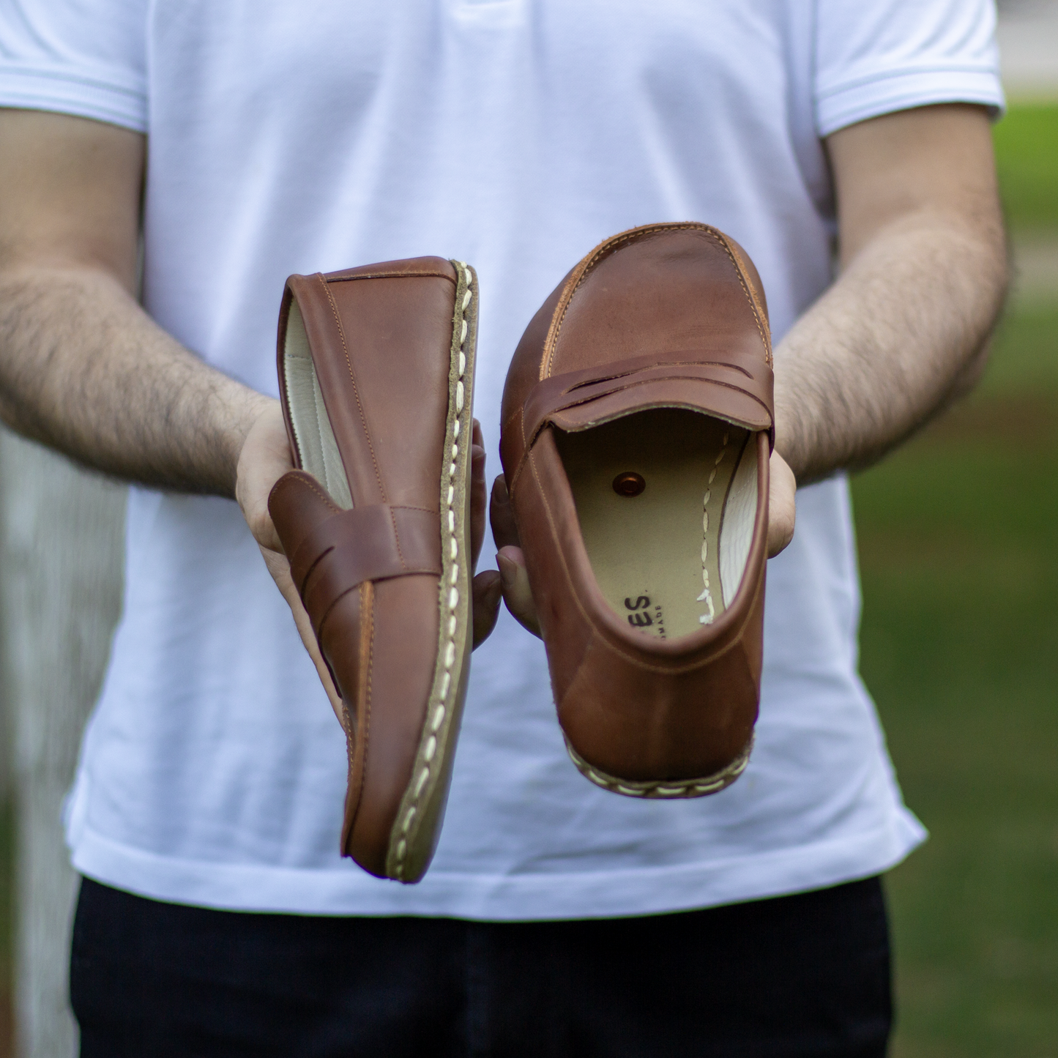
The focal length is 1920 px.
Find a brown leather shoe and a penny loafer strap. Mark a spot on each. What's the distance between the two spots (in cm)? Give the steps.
Brown leather shoe: pixel (383, 528), depth ≈ 80.8 cm
Penny loafer strap: pixel (646, 390), depth ≈ 82.3 cm
Offset across the image ≈ 12.6 cm
Depth offset = 82.3 - 80.8 = 1.5 cm
Distance = sqrt(offset across the image^2 + depth offset^2) = sqrt(12.6^2 + 1.5^2) = 12.7 cm
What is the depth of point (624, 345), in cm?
85.6
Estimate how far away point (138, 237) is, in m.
1.042
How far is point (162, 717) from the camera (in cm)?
100.2
